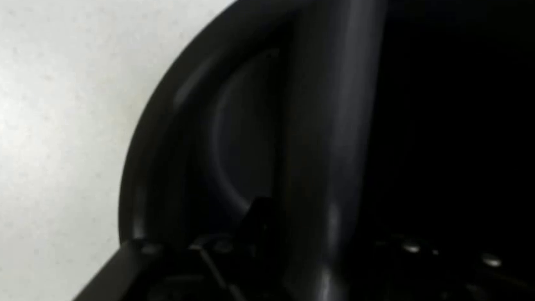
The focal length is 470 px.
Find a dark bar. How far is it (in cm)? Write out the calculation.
Pixel: (337, 33)
Opposite edges: (281, 148), (365, 159)
Apparent size = √((365 - 281)² + (159 - 148)²) = 85 px
Actual size ≈ 2.3 cm
Depth = focal length · actual size / apparent size = 470 · 2.3 / 85 = 12.7 cm
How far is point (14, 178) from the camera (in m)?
0.31
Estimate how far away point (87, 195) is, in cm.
30.8
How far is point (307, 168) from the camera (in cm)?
13.1
